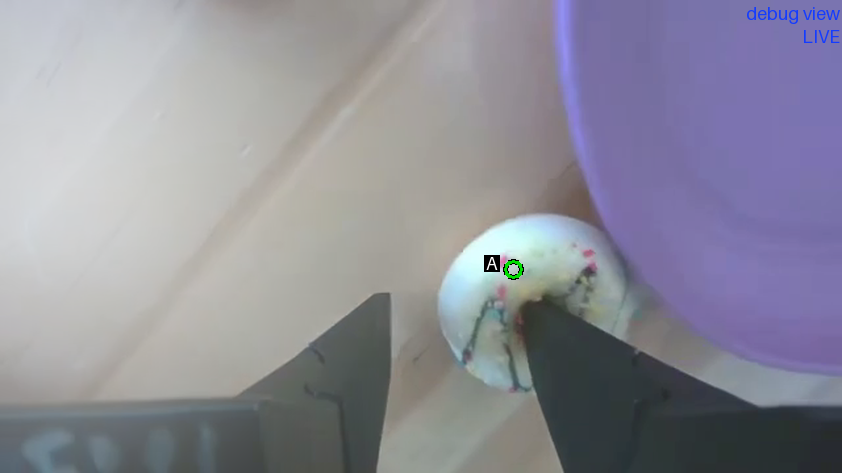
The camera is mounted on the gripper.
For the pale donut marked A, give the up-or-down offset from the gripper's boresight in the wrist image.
Up by 12 mm.
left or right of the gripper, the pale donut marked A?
Right.
